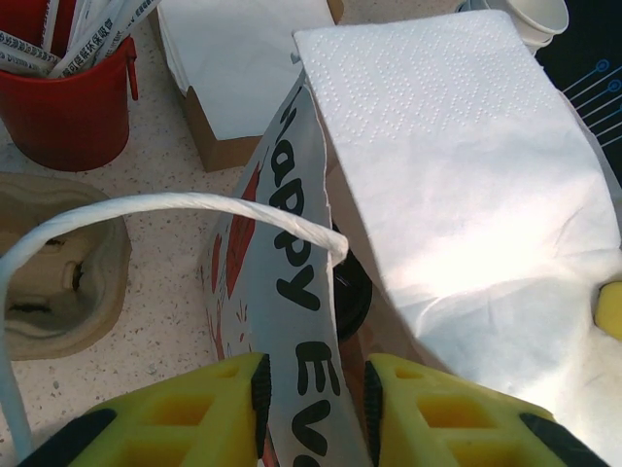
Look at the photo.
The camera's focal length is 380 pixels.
[request] Depth estimate for point x=538, y=262, please.
Options: 0.149 meters | 0.104 meters
[reply] 0.104 meters
[request] How far does the camera sit from point x=205, y=155?
Options: 1.071 meters | 0.740 meters | 0.512 meters | 0.354 meters
[reply] 0.354 meters
[request] Say how much deeper point x=540, y=17 sits than the brown pulp carrier @ x=58, y=282.
Options: 0.099 meters | 0.207 meters
[reply] 0.099 meters
[request] Which is further off, point x=361, y=450 or point x=118, y=368?
Options: point x=118, y=368 | point x=361, y=450
[reply] point x=118, y=368
[request] For this image, determine the depth of point x=347, y=291.
Options: 0.882 meters | 0.457 meters | 1.703 meters | 0.237 meters
[reply] 0.237 meters
[request] Give an estimate of the distance between point x=538, y=262 and the brown pulp carrier @ x=58, y=282.
Options: 1.123 meters | 0.558 meters | 0.277 meters
[reply] 0.277 meters
[request] How far is it from point x=361, y=450 over to point x=347, y=291?
Options: 0.146 meters | 0.070 meters
[reply] 0.146 meters
